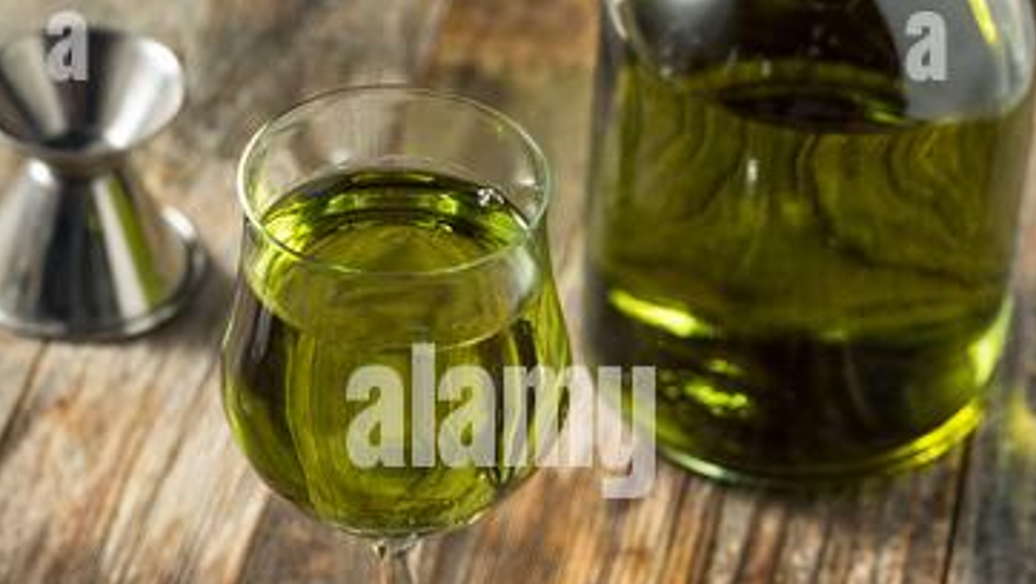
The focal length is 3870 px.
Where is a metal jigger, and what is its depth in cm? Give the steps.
Location: (78, 193)
Edge pixels: (78, 339), (87, 30)
Apparent size = sqrt((87 - 78)^2 + (339 - 30)^2) = 309 px
True size ≈ 7.5 cm
Distance from the camera = focal length * true size / apparent size = 3870 * 7.5 / 309 = 93.9 cm
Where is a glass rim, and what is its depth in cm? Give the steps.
Location: (407, 93)
Edge pixels: (238, 170), (550, 184)
Apparent size = sqrt((550 - 238)^2 + (184 - 170)^2) = 312 px
True size ≈ 6.2 cm
Distance from the camera = focal length * true size / apparent size = 3870 * 6.2 / 312 = 76.9 cm
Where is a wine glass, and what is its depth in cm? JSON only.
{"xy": [396, 430], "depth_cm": 75.6}
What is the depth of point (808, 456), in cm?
89.9
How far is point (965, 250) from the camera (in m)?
0.880
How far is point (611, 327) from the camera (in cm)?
90.7
